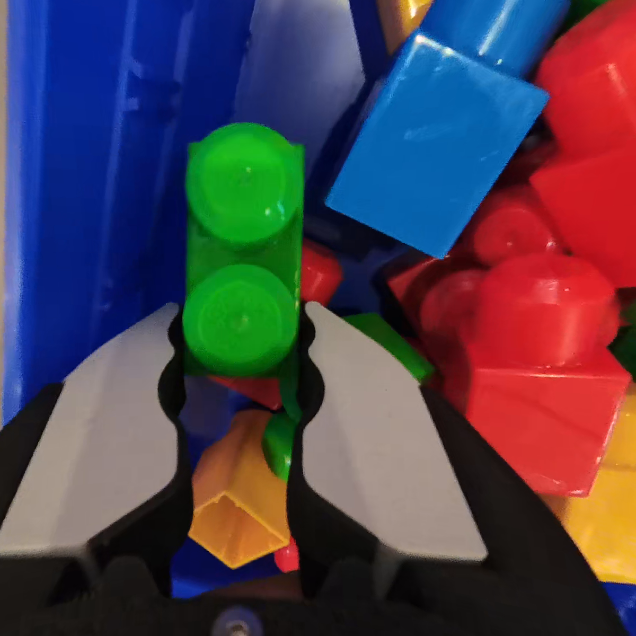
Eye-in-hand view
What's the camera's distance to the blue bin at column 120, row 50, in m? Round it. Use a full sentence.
Seen from the camera, the blue bin at column 120, row 50 lies at a depth of 0.08 m.
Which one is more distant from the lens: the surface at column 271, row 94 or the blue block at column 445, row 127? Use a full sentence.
As for the surface at column 271, row 94 and the blue block at column 445, row 127, the farther away is the surface at column 271, row 94.
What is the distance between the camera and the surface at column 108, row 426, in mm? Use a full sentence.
From the viewpoint of this photo, the surface at column 108, row 426 is 75 mm away.
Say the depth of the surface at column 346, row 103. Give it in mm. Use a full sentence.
The surface at column 346, row 103 appears at a camera distance of 155 mm.
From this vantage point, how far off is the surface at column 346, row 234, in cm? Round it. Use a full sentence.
The surface at column 346, row 234 sits 17 cm from the camera.
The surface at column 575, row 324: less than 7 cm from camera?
No.
